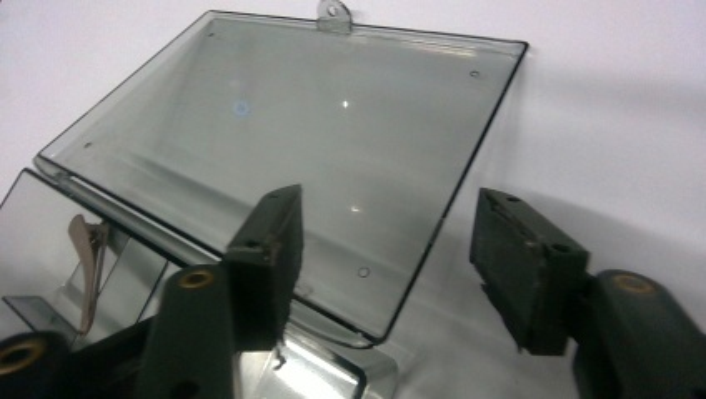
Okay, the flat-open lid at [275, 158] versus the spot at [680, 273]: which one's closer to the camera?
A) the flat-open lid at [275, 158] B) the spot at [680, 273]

B) the spot at [680, 273]

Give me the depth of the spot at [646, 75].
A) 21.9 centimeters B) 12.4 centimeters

B) 12.4 centimeters

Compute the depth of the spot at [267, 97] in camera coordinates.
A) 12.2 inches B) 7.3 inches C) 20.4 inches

B) 7.3 inches

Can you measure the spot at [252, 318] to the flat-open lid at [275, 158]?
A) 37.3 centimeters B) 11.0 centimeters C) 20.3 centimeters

B) 11.0 centimeters

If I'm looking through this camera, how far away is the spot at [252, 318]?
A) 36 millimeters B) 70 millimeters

B) 70 millimeters

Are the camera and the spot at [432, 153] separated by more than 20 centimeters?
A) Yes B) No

B) No

